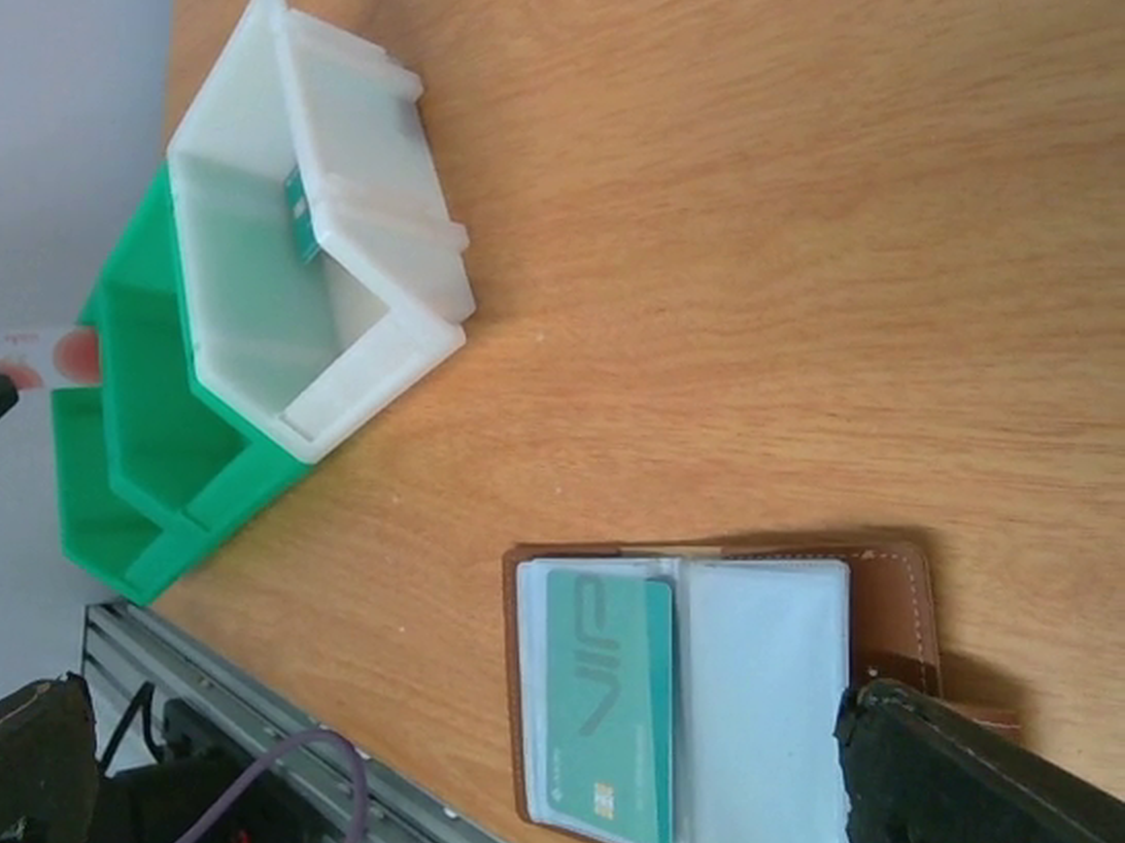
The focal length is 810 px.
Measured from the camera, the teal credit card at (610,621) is 27.3cm away.
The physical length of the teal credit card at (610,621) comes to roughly 8.6cm.
